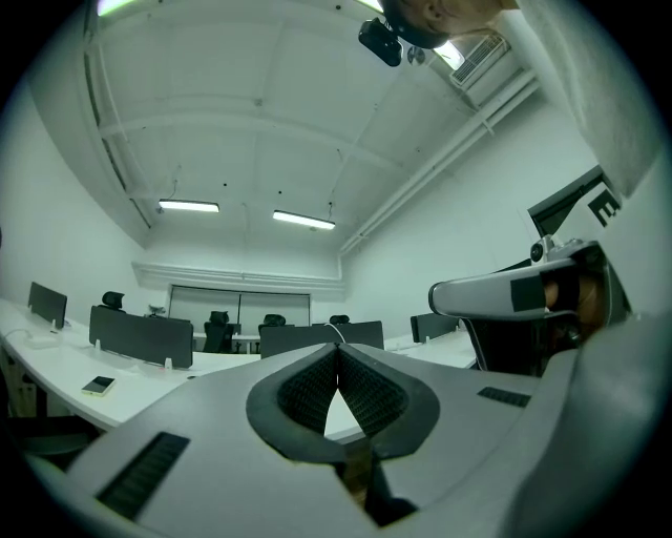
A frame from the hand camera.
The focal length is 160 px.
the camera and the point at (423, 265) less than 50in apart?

no

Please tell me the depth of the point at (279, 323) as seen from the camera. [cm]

The point at (279, 323) sits about 214.2cm away.

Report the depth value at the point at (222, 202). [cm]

Around 252.9cm.

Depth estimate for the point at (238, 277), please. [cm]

The camera is 301.2cm from the point at (238, 277).

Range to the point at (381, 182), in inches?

The camera is 105.1in from the point at (381, 182).

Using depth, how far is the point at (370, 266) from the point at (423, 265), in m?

roughly 1.278m

